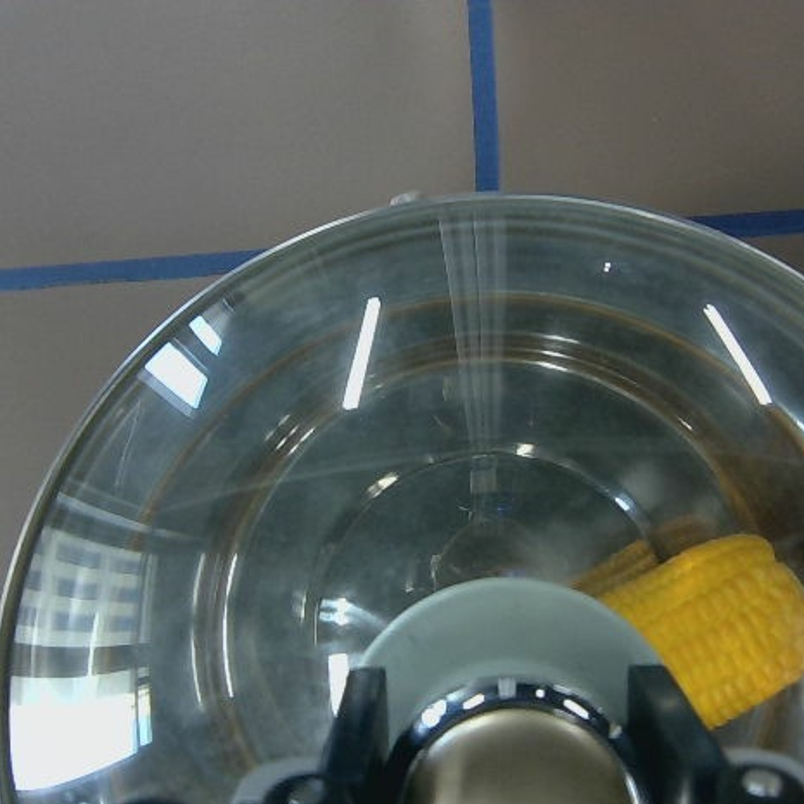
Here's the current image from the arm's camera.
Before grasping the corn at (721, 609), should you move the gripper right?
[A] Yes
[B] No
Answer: [A]
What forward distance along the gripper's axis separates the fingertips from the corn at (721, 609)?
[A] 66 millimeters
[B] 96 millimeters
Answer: [A]
